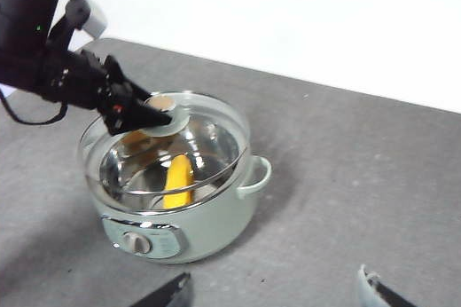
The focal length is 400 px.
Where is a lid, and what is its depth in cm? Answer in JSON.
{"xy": [136, 169], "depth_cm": 64.7}
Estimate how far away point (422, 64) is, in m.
0.800
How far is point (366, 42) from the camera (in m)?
0.814
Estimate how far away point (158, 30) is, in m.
1.006
